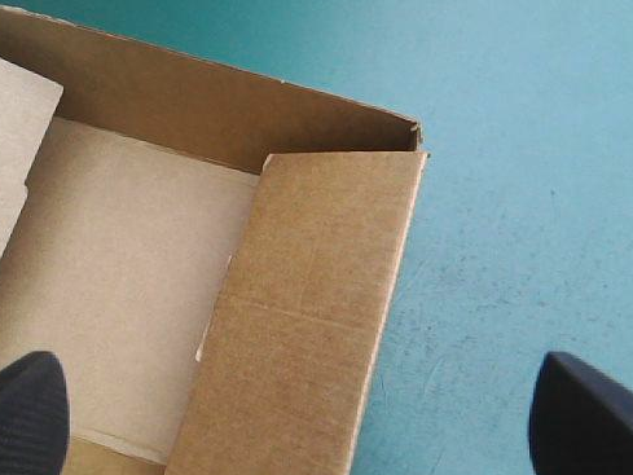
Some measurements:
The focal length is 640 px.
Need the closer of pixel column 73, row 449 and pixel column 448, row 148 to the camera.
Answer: Pixel column 73, row 449 is closest.
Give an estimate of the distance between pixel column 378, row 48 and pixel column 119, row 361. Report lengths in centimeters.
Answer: Close to 26.0 cm.
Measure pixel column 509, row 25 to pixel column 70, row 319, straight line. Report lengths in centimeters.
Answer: roughly 34.0 cm
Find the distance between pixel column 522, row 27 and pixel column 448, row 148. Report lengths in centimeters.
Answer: roughly 10.4 cm
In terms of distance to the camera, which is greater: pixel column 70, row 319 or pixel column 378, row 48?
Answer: pixel column 378, row 48
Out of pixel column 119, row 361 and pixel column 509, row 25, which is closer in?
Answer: It's pixel column 119, row 361.
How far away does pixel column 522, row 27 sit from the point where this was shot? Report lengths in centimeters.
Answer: Looks like 43.7 cm.
